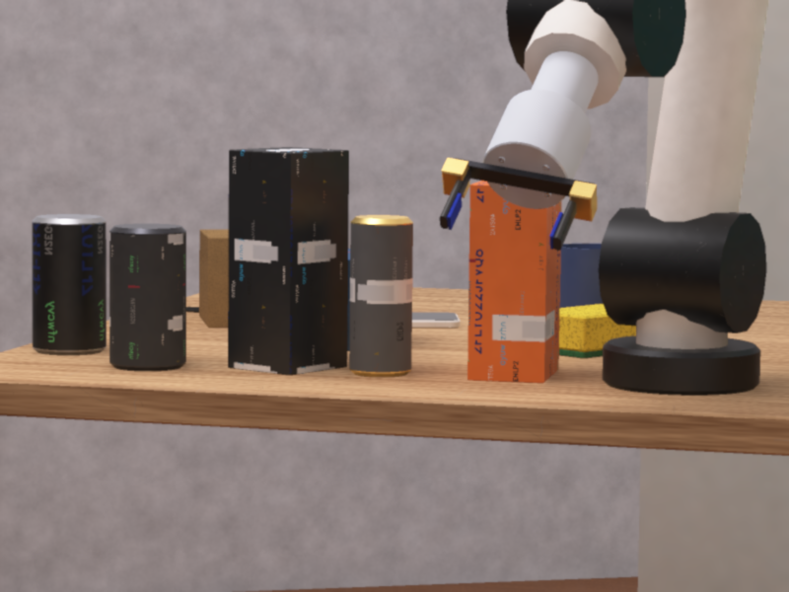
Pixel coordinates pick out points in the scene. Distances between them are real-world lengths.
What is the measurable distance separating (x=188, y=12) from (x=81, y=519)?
0.989 metres

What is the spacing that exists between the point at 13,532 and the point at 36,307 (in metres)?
2.711

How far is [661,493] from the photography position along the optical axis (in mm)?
3486

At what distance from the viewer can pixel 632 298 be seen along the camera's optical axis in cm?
213.8

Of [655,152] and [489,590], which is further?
[489,590]

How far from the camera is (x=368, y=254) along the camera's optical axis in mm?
2187

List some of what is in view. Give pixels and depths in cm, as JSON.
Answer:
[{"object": "can", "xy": [147, 297], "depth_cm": 221.0}]

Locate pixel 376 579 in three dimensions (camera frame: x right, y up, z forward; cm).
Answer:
(-3.6, -55.9, 513.5)

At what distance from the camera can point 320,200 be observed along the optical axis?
2.218 metres

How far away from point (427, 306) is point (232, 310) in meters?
0.551

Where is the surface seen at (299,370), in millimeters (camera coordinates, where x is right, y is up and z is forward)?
(-81, -63, 2213)

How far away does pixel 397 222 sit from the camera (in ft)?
7.174

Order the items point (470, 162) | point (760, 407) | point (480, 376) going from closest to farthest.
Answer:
point (470, 162) < point (760, 407) < point (480, 376)

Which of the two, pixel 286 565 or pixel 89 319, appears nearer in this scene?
pixel 89 319

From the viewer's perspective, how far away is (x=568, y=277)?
2474 millimetres

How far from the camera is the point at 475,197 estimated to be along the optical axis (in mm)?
2170

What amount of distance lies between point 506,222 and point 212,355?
326 mm

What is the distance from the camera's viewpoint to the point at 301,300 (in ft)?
7.245
